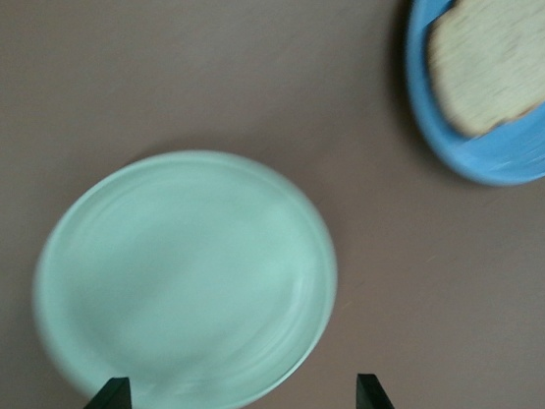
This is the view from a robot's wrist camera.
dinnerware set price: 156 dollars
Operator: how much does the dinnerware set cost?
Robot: 156 dollars
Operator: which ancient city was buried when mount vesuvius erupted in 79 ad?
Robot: pompeii
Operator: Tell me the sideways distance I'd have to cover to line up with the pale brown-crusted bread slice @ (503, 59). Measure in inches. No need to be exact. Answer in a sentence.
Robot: The lateral move that lines the hand up with the pale brown-crusted bread slice @ (503, 59) is 7 inches to the right.
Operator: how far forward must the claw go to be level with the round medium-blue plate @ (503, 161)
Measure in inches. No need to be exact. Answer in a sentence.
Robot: The remaining forward travel before the fingers are even with the round medium-blue plate @ (503, 161) is 6 inches.
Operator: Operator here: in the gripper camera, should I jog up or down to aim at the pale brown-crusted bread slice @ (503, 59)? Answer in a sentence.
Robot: In the camera picture, the vertical way to aim at the pale brown-crusted bread slice @ (503, 59) is up.
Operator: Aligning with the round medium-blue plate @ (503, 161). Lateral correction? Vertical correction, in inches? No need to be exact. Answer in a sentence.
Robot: The in-plane displacement between the gripper axis and the round medium-blue plate @ (503, 161) amounts to 8 inches to the right and 4 inches up.
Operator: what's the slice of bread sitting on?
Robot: a blue plate
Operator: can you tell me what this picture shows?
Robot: it's a slightly blurry top-down view of a pale green plate and a blue plate with a slice of bread on a brownish surface.
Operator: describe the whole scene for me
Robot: an empty mint-green plate sits on a plain grey-brown surface, with part of a blue plate holding a slice of bread in the top right corner. two dark gripper tips poke in at the bottom edge, and the image is a bit blurry.
